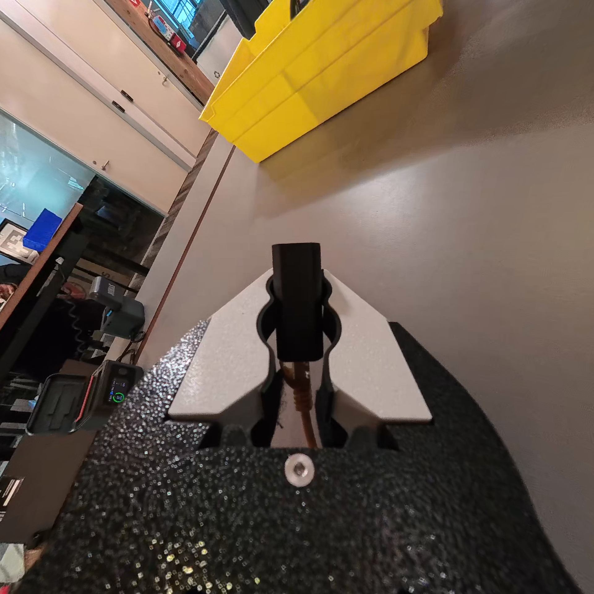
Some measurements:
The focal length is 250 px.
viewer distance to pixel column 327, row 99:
0.304 meters
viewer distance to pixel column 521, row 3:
0.204 meters
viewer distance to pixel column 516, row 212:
0.141 meters
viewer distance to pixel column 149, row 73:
3.769 meters
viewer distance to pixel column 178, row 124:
4.064 meters
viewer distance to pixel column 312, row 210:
0.267 meters
